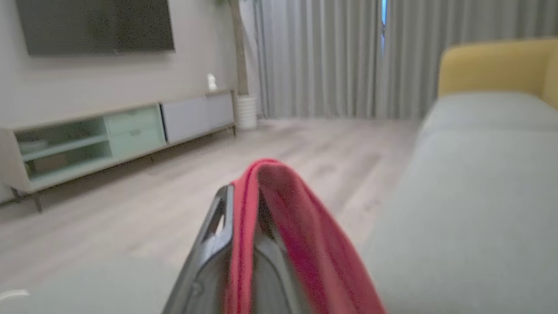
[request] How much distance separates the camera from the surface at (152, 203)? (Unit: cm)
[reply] 164.5 cm.
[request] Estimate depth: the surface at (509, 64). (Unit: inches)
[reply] 86.8 in.
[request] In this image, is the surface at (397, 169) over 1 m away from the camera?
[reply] Yes.
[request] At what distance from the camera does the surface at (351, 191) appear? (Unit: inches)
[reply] 65.5 in.
